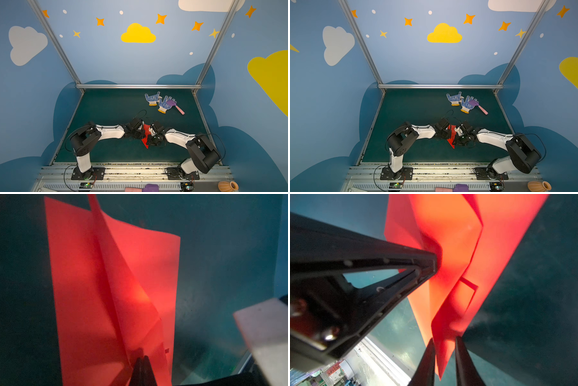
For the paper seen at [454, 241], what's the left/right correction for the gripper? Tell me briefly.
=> Something like 0.9 cm right.
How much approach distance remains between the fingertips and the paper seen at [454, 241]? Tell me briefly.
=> Estimated 1.0 cm.
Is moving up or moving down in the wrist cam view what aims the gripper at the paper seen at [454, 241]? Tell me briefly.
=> In the picture, up.
